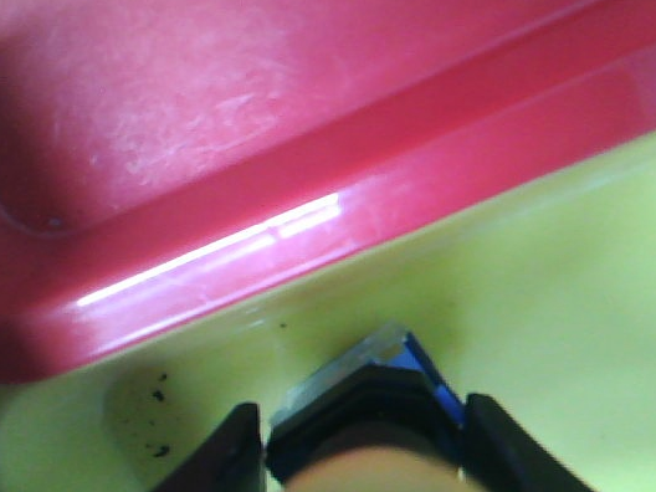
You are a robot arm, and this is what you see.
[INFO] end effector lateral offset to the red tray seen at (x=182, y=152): 42 mm to the left
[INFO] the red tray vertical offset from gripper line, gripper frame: 50 mm up
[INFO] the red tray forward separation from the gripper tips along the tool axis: 37 mm
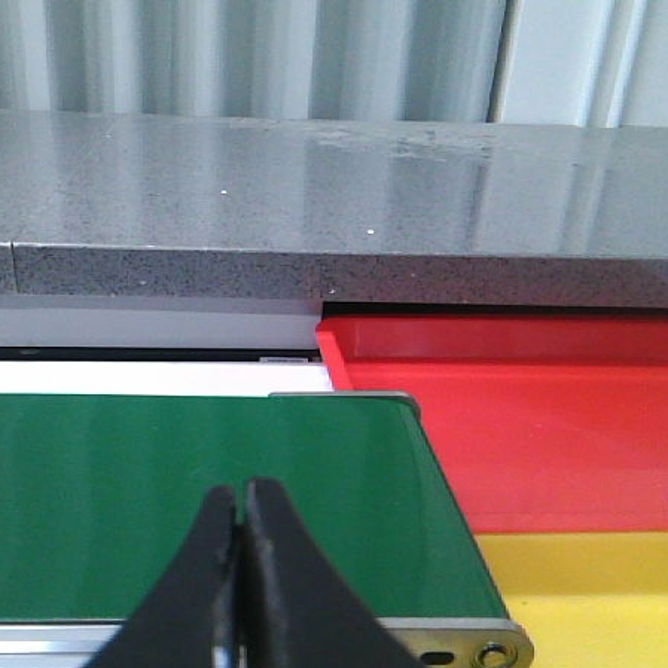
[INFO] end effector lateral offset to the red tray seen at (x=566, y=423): 211 mm to the right
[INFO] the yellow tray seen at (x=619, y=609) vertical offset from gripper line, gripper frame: 166 mm down
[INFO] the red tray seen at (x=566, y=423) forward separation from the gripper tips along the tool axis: 342 mm
